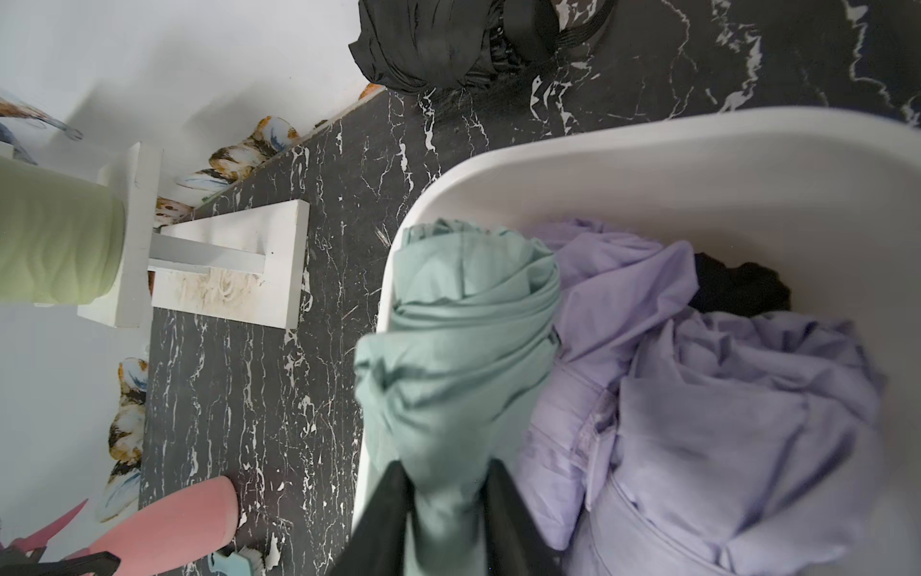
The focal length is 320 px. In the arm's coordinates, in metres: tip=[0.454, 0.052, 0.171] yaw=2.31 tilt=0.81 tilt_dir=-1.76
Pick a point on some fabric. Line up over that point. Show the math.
Fabric: at (449, 375)
Where the gripper would land: (448, 476)
Offset right in the picture ~ 0.010 m
Offset up in the picture ~ 0.029 m
Picture right, in the arm's axes = (cos(yaw), sin(yaw)) = (cos(2.31), sin(2.31)) = (-0.674, 0.739)
Picture up, in the arm's axes = (-sin(yaw), cos(yaw)) = (-0.739, -0.674)
Move = offset right * picture right + offset up * picture up = 0.010 * (-0.674, 0.739) + 0.029 * (-0.739, -0.674) = (-0.028, -0.012) m
Target = tip + move = (0.454, 0.052) + (-0.028, -0.012) = (0.426, 0.040) m
Distance to move = sqrt((-0.028)**2 + (-0.012)**2) = 0.030 m
Lined up to begin with (within 0.02 m)? 0.030 >= 0.02, so no
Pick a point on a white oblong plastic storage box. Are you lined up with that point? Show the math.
White oblong plastic storage box: at (791, 188)
Where the gripper would land: (448, 476)
Offset right in the picture ~ 0.090 m
Offset up in the picture ~ 0.078 m
Picture right, in the arm's axes = (cos(yaw), sin(yaw)) = (cos(2.31), sin(2.31)) = (-0.674, 0.739)
Picture up, in the arm's axes = (-sin(yaw), cos(yaw)) = (-0.739, -0.674)
Move = offset right * picture right + offset up * picture up = 0.090 * (-0.674, 0.739) + 0.078 * (-0.739, -0.674) = (-0.118, 0.014) m
Target = tip + move = (0.454, 0.052) + (-0.118, 0.014) = (0.336, 0.066) m
Distance to move = sqrt((-0.118)**2 + 0.014**2) = 0.119 m
Lined up (within 0.02 m)? 0.119 >= 0.02, so no
